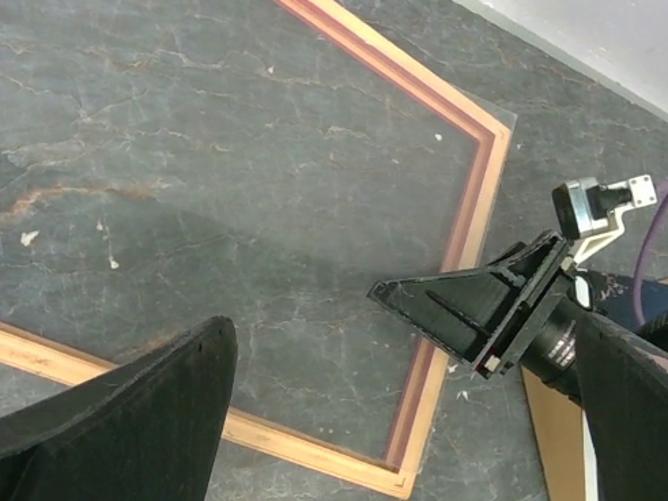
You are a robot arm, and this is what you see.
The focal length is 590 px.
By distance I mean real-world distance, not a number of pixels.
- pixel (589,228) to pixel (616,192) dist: 3.2 cm
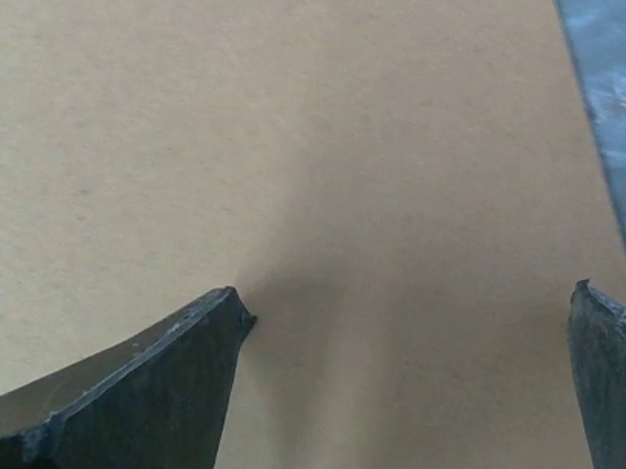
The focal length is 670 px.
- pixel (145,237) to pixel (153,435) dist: 12.9 cm
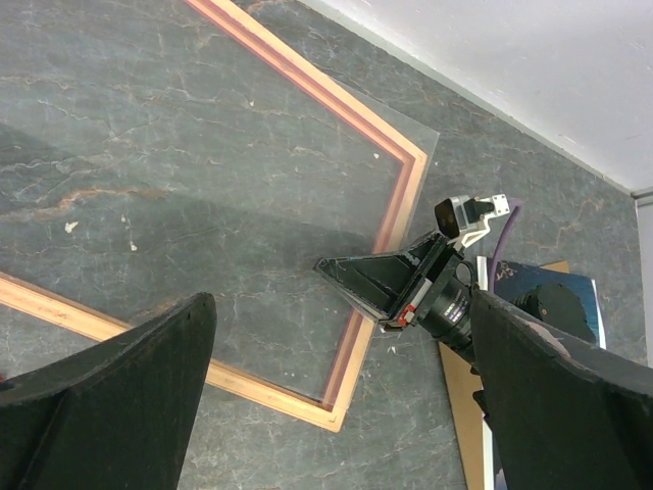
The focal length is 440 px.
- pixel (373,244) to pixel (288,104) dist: 17.9 cm
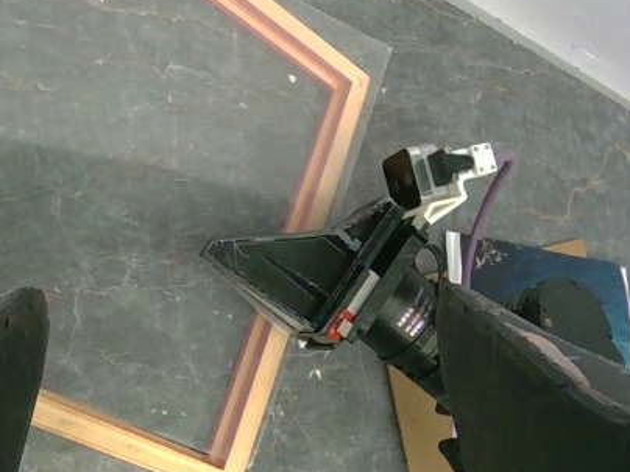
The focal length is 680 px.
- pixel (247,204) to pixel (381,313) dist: 13.2 cm
